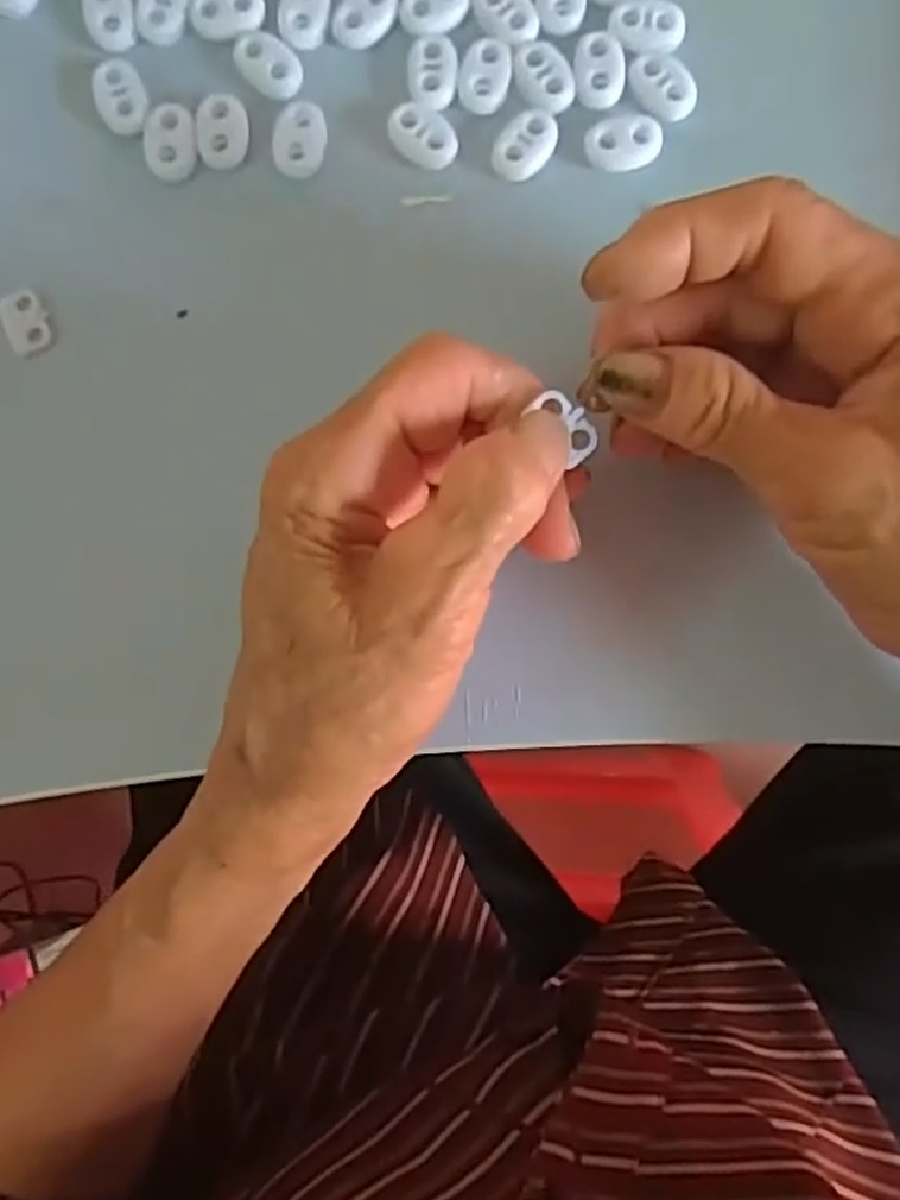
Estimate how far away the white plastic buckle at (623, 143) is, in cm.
26.5
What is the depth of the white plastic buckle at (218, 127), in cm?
26.9
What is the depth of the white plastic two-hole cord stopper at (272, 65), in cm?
26.9
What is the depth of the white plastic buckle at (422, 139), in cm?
26.8
